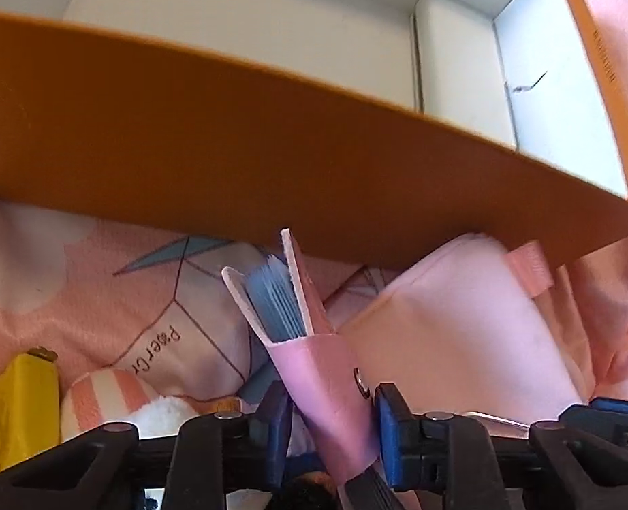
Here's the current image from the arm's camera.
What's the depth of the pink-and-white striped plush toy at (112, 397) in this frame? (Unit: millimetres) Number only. 159
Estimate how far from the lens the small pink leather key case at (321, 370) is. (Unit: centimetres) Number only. 13.1
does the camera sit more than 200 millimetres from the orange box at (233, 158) Nope
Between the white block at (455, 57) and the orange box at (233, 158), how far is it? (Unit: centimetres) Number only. 19.2
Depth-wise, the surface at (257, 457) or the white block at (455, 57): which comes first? surface at (257, 457)
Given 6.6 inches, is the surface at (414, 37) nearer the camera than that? Nope
